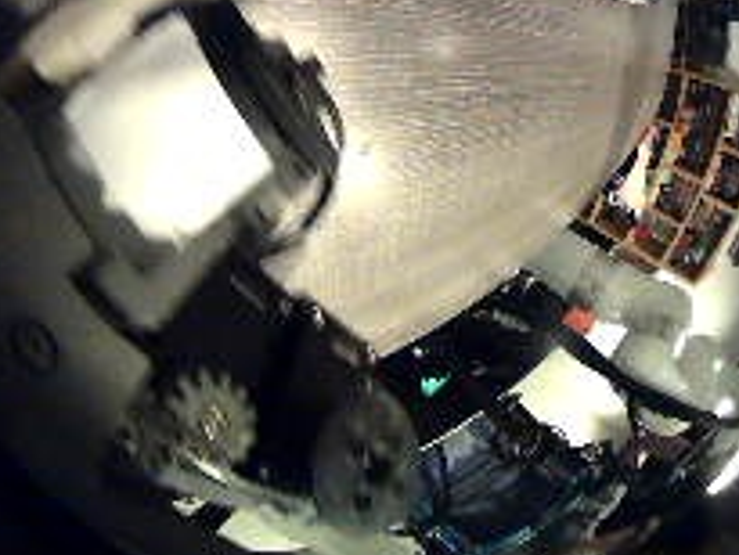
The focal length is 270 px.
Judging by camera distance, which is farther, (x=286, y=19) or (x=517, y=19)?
(x=517, y=19)

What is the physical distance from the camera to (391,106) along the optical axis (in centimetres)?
7.7

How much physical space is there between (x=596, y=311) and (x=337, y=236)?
0.41 metres

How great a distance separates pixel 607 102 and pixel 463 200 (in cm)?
20.5

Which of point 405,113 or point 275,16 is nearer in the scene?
point 275,16

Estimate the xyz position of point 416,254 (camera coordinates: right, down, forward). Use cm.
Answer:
(2.4, -1.1, 14.7)

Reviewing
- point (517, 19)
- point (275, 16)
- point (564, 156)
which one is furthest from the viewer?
point (564, 156)

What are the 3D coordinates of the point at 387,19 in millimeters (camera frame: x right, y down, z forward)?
(5, -72, 54)

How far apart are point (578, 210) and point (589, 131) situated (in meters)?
0.13

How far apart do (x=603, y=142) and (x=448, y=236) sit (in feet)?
0.78

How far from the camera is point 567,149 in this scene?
16.7cm

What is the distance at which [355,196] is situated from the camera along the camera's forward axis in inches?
3.91

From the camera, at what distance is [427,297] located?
0.19 meters

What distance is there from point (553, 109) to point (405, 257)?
5.00 inches

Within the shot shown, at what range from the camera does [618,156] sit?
0.927 feet

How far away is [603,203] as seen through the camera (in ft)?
6.47

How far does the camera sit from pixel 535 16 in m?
0.07

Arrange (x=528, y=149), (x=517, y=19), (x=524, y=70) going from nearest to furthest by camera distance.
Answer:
1. (x=517, y=19)
2. (x=524, y=70)
3. (x=528, y=149)

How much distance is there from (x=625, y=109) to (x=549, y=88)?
0.24 meters

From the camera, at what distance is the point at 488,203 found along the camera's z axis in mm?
151

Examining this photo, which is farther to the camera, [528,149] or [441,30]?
[528,149]

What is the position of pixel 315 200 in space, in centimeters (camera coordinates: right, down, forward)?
(-1.9, -2.5, 9.1)

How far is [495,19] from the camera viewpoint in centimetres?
6.6
